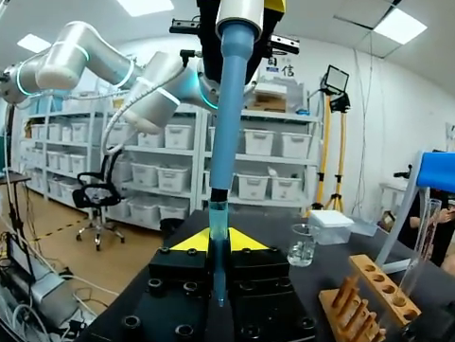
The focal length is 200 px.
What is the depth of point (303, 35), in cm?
219.7
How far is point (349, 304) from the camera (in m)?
0.169
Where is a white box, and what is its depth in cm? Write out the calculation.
Location: (177, 136)
Opposite edges: (164, 135), (193, 137)
Size in pixels = √((193 - 164)² + (137 - 135)²) = 29 px
True size ≈ 29.2 cm
Distance from the camera = focal length · true size / size in pixels = 200 · 29.2 / 29 = 201.4 cm
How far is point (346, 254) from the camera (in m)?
0.386
